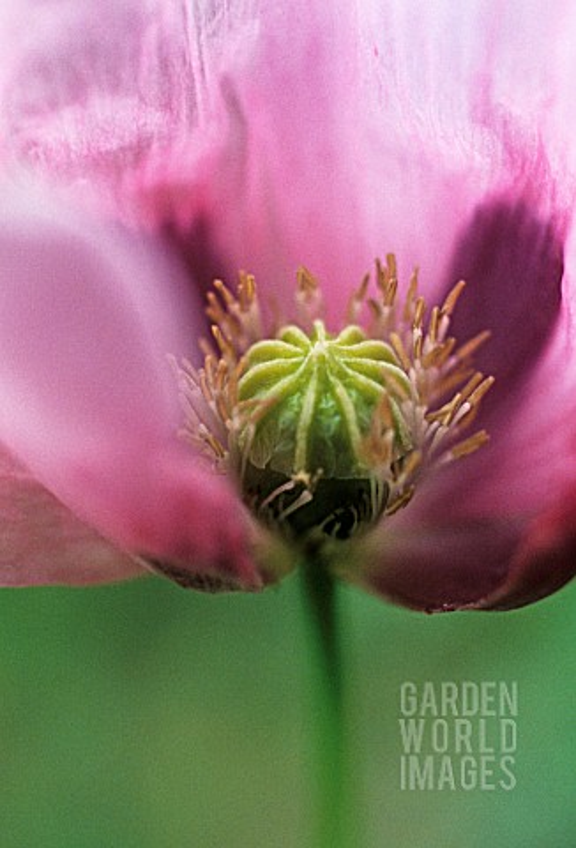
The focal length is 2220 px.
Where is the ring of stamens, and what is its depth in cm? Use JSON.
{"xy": [393, 421], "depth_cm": 24.5}
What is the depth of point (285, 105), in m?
0.256
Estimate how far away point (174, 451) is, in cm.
24.7
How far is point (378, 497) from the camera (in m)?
0.245
